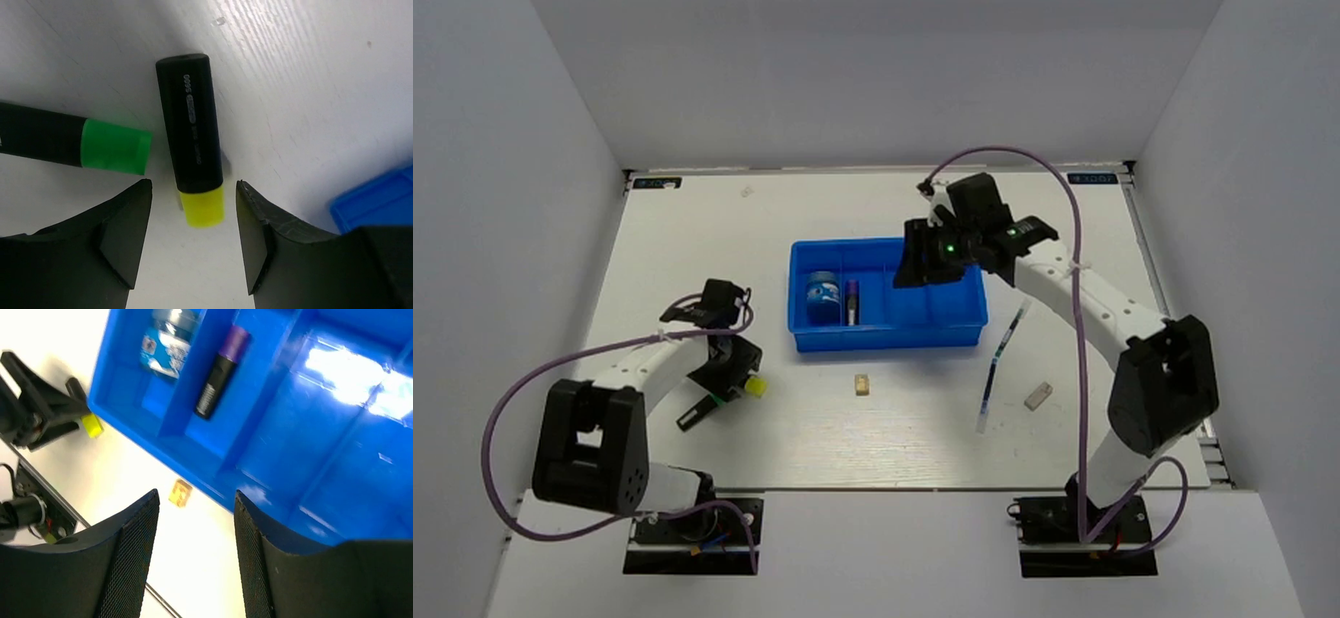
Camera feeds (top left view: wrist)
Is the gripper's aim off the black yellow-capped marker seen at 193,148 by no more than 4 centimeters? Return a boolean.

true

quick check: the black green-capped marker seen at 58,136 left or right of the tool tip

left

